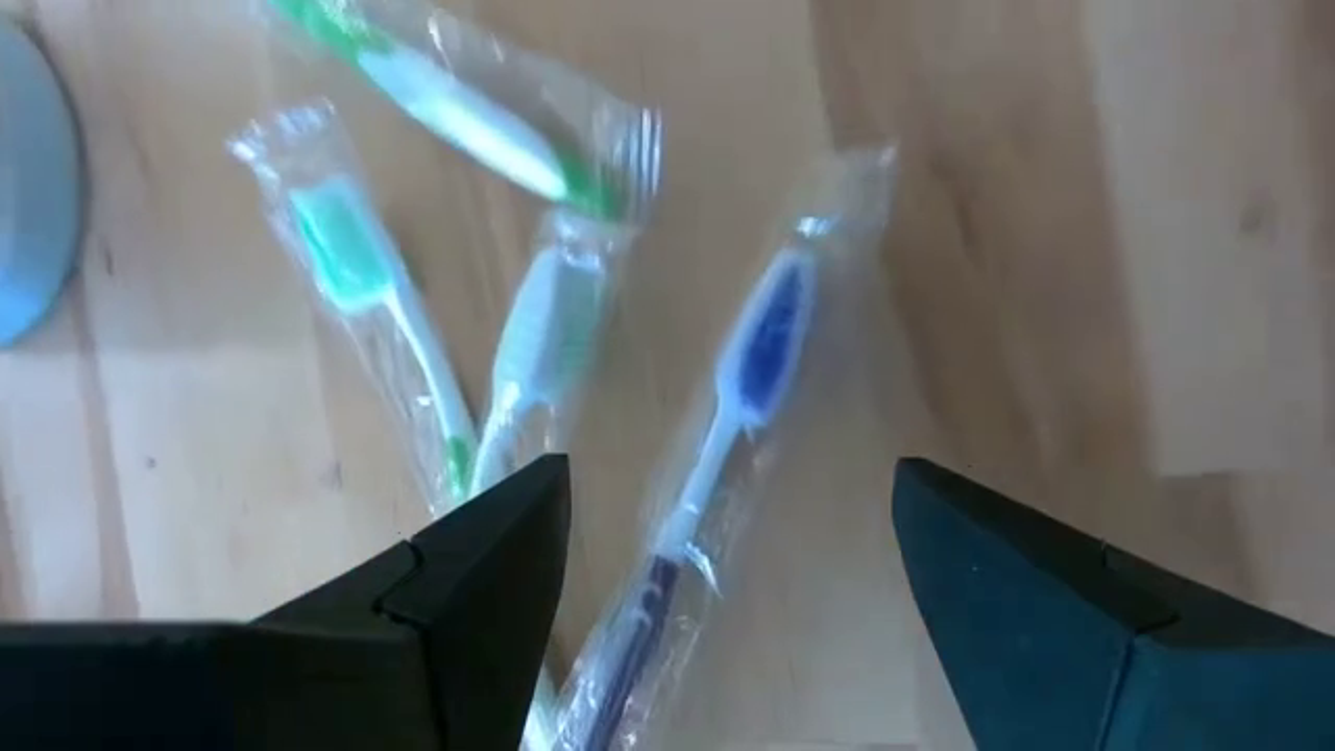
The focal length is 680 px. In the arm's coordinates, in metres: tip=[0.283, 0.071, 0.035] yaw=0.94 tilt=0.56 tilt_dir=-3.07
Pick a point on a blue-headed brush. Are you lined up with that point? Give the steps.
Blue-headed brush: pixel (735, 407)
Going straight down, the gripper lands at: (765, 488)
Gap right in the picture ≈ -0.005 m
Gap up in the picture ≈ 0.015 m
Picture right, in the arm's axes = (cos(yaw), sin(yaw)) = (cos(0.94), sin(0.94)) = (0.590, 0.808)
Picture up, in the arm's axes = (-sin(yaw), cos(yaw)) = (-0.808, 0.590)
Move = gap right × picture right + gap up × picture up = -0.005 × (0.590, 0.808) + 0.015 × (-0.808, 0.590) = (-0.015, 0.005) m
Goal = tip + move = (0.283, 0.071) + (-0.015, 0.005) = (0.268, 0.076) m
Length of the move = √((-0.015)² + 0.005²) = 0.016 m
Lined up (within 0.02 m)? 0.016 < 0.02, so yes
